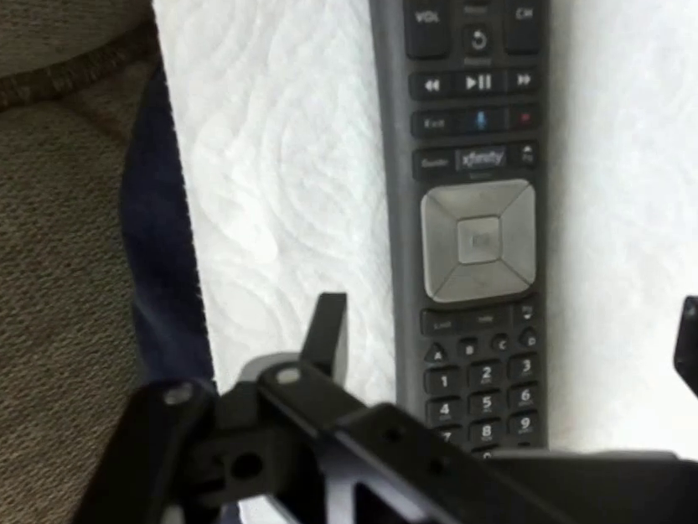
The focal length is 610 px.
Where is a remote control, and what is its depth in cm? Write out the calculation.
Pixel: (474, 241)
Edges: (389, 201), (545, 201)
Size in pixels = 545 - 389 = 156 px
Physical size ≈ 4.5 cm
Distance = focal length × physical size / size in pixels = 610 × 4.5 / 156 = 17.6 cm
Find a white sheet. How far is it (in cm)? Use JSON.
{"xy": [659, 157], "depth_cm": 18.3}
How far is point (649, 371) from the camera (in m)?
0.20
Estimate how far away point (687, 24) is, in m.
0.17
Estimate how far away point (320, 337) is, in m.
0.13
